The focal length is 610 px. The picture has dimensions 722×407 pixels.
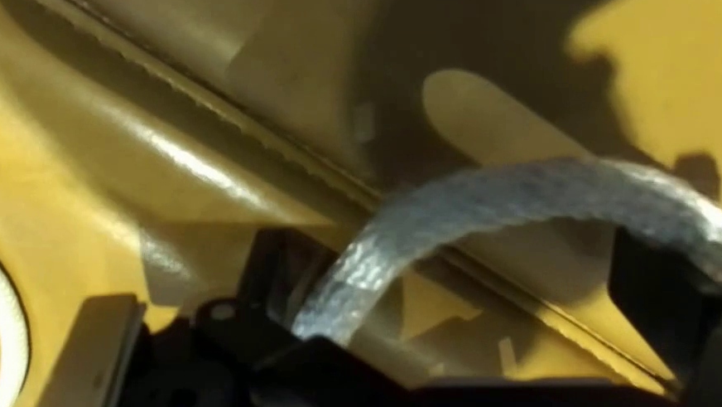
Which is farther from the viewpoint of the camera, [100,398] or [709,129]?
[709,129]

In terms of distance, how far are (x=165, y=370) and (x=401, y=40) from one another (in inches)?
3.75

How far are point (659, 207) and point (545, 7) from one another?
0.185 ft

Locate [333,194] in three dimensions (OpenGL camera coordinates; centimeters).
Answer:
(-0.8, 0.3, -16.6)

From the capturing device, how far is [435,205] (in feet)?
0.47

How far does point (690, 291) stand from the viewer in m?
0.12

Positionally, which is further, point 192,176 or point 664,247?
point 192,176

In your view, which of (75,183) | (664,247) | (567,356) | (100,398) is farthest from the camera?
(567,356)

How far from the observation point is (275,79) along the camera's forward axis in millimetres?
152

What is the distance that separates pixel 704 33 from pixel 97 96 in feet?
0.51

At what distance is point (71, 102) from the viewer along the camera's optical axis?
0.15m

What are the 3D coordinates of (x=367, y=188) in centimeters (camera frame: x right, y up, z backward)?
(0.2, 0.4, -16.5)

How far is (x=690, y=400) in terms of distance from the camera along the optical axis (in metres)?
0.08

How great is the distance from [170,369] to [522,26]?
115 millimetres

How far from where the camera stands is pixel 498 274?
177mm

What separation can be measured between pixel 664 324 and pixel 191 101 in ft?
0.40

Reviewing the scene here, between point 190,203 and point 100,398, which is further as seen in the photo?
point 190,203

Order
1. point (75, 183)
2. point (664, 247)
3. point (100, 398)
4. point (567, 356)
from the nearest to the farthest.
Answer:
point (100, 398)
point (664, 247)
point (75, 183)
point (567, 356)

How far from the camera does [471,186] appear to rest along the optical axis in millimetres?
143

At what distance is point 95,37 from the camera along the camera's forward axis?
0.15 metres

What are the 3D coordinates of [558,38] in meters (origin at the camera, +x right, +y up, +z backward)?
(0.050, 0.042, -0.155)

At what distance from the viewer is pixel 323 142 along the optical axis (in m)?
0.16

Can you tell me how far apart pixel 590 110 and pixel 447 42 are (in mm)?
43
